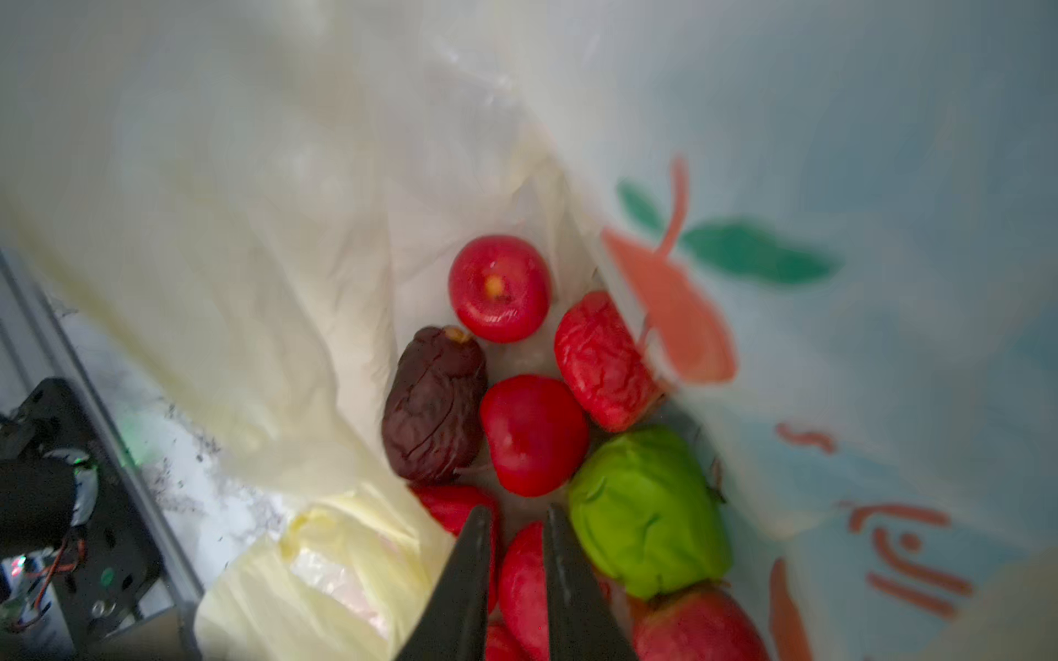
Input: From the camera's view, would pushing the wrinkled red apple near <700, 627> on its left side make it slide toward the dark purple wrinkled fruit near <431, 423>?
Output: no
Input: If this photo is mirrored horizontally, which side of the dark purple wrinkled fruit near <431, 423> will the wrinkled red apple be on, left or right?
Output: left
